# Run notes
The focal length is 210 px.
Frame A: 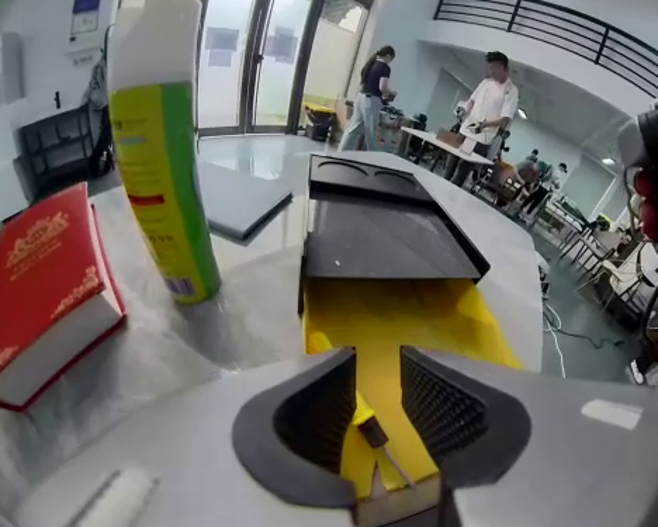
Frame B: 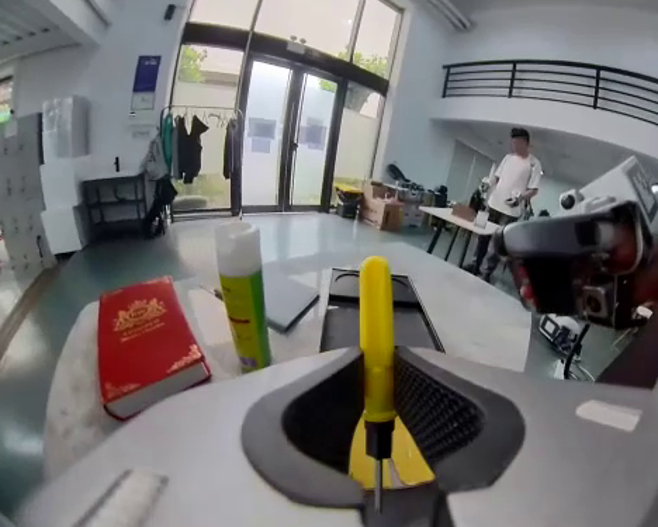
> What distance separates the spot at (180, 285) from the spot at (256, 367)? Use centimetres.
Approx. 32.3 centimeters.
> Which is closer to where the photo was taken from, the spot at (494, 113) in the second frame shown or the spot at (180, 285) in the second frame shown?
The spot at (180, 285) in the second frame shown.
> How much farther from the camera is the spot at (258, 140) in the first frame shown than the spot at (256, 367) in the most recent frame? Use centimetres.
246.9 centimeters.
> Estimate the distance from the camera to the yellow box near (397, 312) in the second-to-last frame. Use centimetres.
Approx. 22.8 centimeters.
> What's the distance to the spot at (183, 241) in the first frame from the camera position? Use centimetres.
Approx. 15.0 centimeters.
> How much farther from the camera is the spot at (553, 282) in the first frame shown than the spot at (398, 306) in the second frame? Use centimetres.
97.3 centimeters.
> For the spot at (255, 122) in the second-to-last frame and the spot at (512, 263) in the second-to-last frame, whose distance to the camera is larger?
The spot at (255, 122) in the second-to-last frame.
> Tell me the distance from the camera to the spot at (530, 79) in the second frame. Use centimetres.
Approx. 161.5 centimeters.
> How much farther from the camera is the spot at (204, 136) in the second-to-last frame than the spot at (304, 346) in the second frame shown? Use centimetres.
217.2 centimeters.
